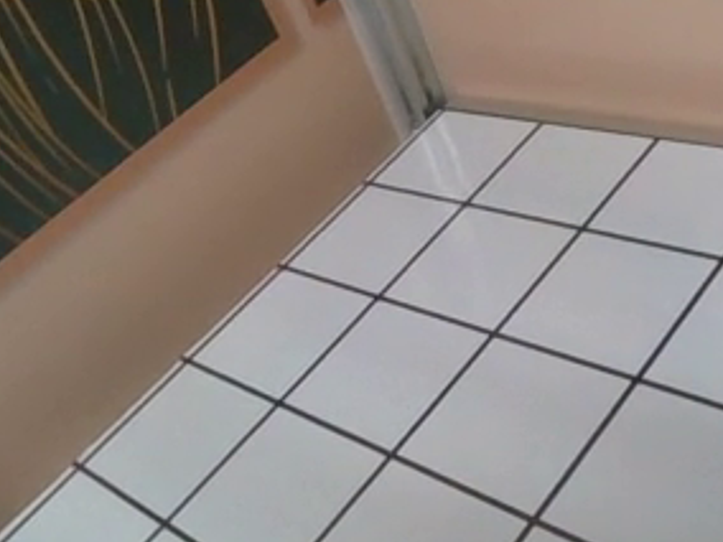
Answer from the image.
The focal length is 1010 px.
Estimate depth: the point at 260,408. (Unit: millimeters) Roughly 635 millimeters.
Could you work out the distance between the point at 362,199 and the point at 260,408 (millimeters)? Roughly 209 millimeters.
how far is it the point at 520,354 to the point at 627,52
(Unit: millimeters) Roughly 259 millimeters.
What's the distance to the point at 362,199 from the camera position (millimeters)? Roughly 774 millimeters.
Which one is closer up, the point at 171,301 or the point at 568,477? The point at 568,477.
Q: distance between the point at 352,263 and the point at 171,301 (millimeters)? Roughly 145 millimeters.
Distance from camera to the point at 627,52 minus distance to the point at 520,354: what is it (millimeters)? Roughly 127 millimeters.
